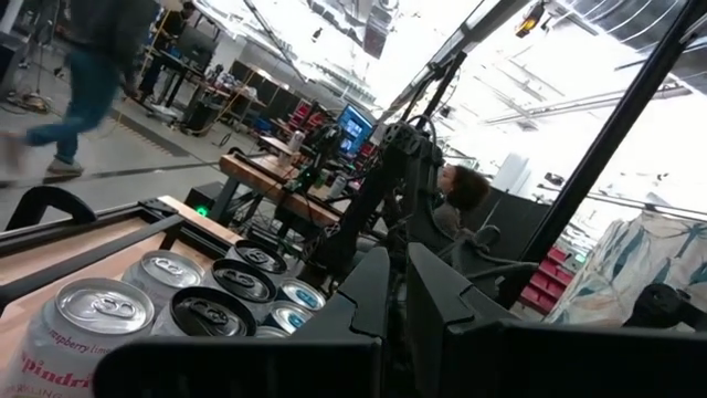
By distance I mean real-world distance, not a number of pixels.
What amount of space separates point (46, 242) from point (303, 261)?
408mm

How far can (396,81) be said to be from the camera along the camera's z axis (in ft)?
17.100

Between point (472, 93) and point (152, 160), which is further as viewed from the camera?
point (472, 93)

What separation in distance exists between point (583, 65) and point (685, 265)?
7.728 feet

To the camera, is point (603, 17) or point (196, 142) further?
point (196, 142)

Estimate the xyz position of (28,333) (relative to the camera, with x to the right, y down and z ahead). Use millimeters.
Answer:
(-187, 75, 202)

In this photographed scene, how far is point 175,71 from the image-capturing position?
17.773 feet

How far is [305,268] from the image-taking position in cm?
73.6

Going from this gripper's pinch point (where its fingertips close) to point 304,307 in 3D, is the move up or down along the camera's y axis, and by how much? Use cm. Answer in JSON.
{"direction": "down", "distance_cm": 8.2}

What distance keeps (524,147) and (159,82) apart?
5.475 m

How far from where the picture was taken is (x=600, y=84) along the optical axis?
3.598m

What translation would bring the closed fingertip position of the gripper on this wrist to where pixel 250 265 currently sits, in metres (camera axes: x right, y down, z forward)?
(-0.099, 0.035, 0.192)

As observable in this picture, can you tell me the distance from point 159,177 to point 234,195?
2144 millimetres

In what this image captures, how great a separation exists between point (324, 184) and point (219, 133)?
3.998 m

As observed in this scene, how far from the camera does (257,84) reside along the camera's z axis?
543.3cm

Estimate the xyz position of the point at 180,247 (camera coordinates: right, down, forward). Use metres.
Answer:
(-0.344, 0.088, 0.701)

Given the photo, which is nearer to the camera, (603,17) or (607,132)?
(607,132)

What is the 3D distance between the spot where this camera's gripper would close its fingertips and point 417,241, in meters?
0.380

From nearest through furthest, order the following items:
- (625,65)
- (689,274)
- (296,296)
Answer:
(296,296), (689,274), (625,65)

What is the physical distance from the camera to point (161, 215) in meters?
0.736

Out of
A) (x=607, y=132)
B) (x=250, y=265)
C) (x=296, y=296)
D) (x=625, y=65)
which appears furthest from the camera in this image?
(x=625, y=65)

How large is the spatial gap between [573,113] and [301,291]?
4857 mm

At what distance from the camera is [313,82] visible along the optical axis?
5.373 metres

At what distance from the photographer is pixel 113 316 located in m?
0.219

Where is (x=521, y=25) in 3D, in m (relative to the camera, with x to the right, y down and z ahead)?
(1.517, -1.607, 3.236)

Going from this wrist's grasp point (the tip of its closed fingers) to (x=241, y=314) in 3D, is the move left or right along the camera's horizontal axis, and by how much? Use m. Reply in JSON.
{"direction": "left", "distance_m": 0.085}

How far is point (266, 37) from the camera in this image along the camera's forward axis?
5.335 m
